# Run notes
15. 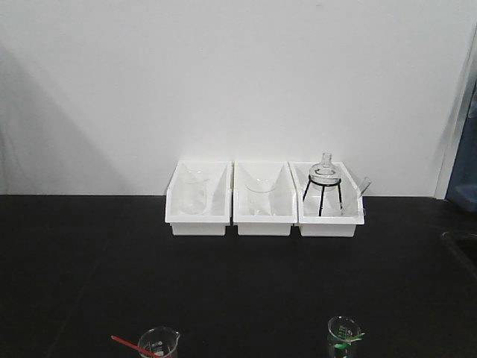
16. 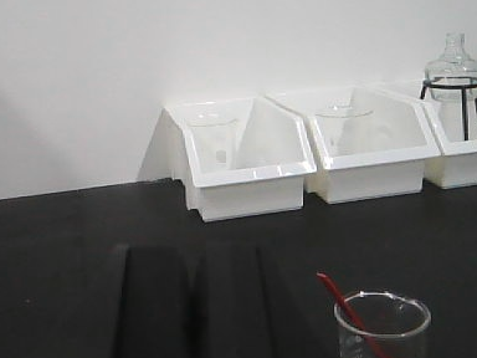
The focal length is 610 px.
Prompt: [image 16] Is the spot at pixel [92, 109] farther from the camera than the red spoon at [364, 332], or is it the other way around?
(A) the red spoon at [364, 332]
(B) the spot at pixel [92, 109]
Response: B

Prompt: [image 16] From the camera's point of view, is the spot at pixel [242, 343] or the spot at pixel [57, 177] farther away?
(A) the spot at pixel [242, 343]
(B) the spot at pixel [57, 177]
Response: B

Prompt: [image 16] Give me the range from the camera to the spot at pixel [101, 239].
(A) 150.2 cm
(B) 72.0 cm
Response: B

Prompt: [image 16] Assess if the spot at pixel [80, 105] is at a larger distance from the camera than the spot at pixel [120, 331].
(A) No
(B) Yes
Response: B

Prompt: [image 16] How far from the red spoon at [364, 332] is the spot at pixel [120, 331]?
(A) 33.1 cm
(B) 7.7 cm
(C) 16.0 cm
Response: A

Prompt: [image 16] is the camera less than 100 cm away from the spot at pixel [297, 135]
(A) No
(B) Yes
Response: B

